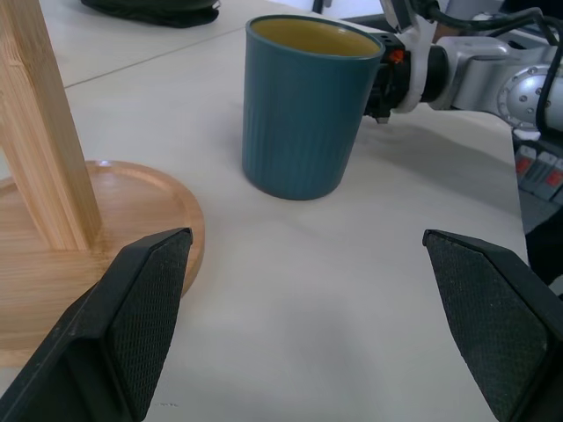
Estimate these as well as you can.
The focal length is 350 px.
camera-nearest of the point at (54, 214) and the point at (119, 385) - the point at (119, 385)
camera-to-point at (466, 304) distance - 0.082 metres
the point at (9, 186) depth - 0.195 metres
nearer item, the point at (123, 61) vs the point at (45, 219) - the point at (45, 219)
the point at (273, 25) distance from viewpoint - 0.219 metres
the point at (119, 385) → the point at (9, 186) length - 0.189 metres
